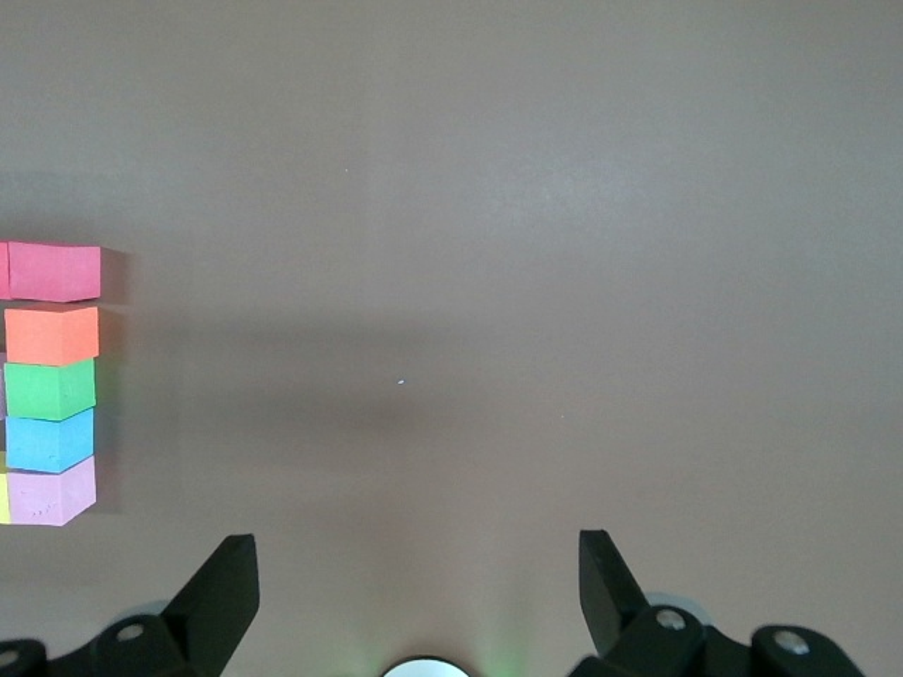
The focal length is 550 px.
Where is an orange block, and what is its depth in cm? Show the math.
Pixel: (54, 334)
Opposite edges: (51, 303), (51, 364)
Size in pixels = 364 − 303 = 61 px
Actual size ≈ 6.6 cm
Distance from the camera = focal length × actual size ÷ size in pixels = 550 × 6.6 ÷ 61 = 59.5 cm
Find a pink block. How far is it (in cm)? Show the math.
Pixel: (48, 271)
Opposite edges: (53, 301), (55, 245)
Size in pixels = √((55 − 53)² + (301 − 245)²) = 56 px
Actual size ≈ 6.0 cm
Distance from the camera = focal length × actual size ÷ size in pixels = 550 × 6.0 ÷ 56 = 58.9 cm
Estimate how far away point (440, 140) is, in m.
0.599
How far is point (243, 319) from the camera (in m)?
0.640
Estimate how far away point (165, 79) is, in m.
0.593
